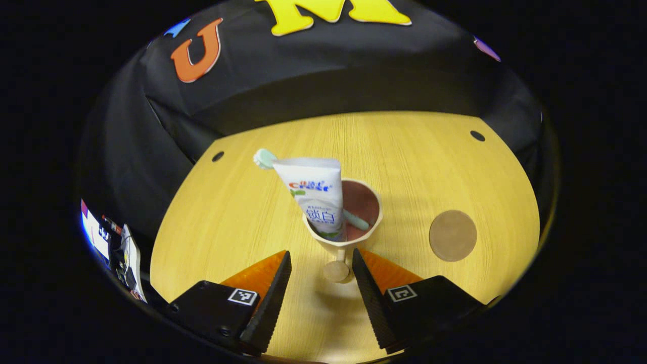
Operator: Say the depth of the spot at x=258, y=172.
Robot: 32.7 cm
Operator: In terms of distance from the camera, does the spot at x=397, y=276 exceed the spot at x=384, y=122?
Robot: no
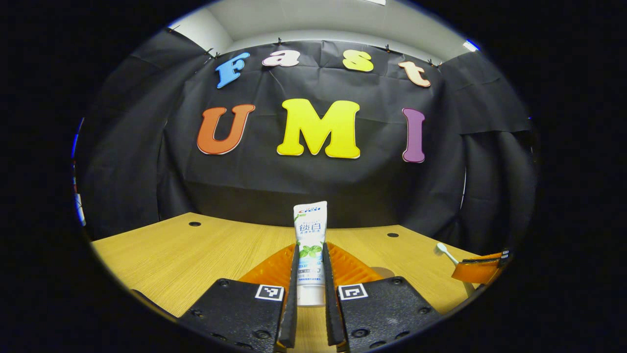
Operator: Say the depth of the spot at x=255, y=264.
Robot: 28.2 cm
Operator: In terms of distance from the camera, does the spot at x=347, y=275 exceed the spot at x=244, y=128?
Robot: no
